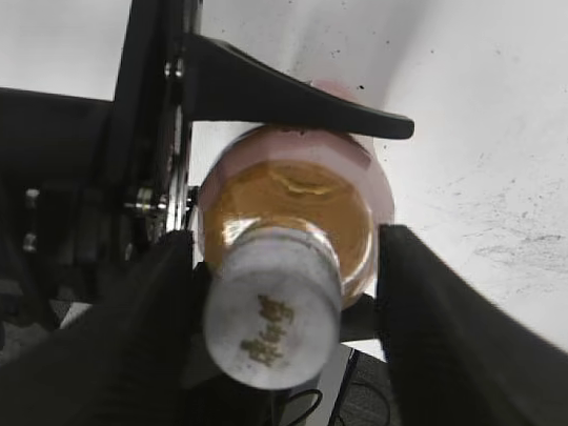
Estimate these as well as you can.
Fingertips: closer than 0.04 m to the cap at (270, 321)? yes
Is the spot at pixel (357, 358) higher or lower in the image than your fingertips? lower
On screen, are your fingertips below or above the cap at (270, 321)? above
